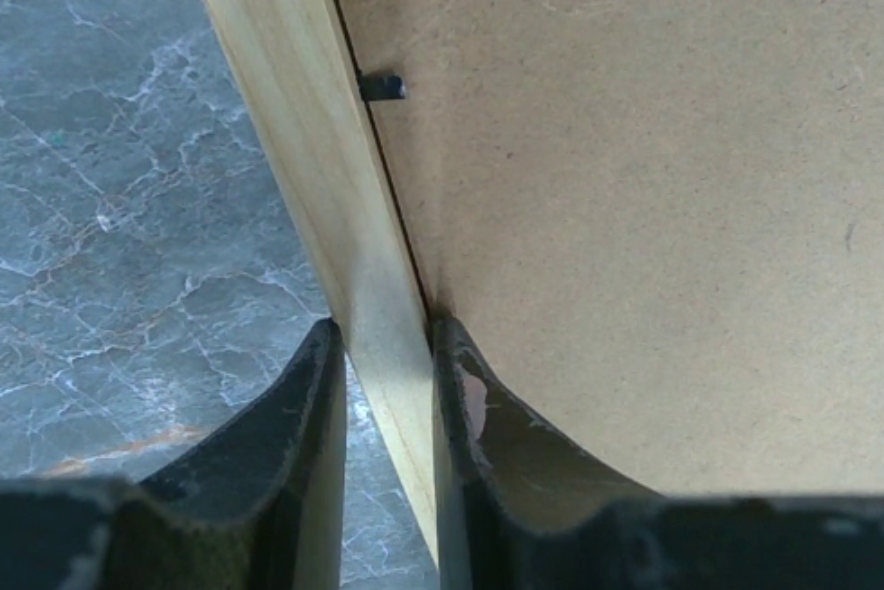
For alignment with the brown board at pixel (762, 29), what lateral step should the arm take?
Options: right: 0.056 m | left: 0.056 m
right: 0.056 m
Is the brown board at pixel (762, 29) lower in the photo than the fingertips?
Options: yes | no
no
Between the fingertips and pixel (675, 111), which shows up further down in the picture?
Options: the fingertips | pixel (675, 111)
the fingertips
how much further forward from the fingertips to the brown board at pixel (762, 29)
0.016 m
